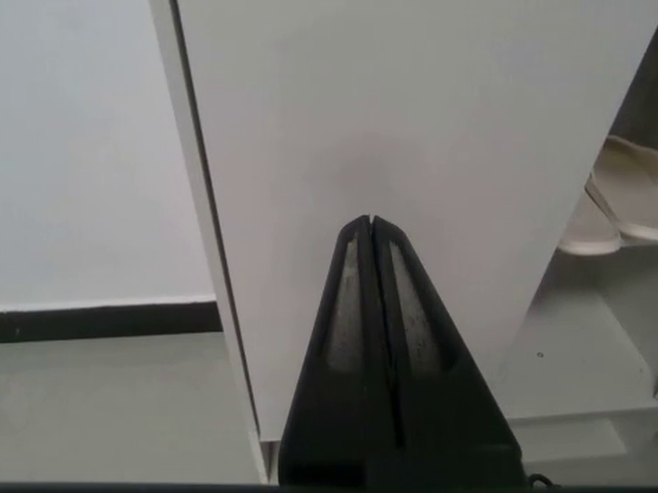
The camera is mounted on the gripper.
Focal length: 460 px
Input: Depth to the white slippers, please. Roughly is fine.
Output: Around 44 centimetres
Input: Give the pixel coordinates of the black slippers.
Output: Can't see any black slippers
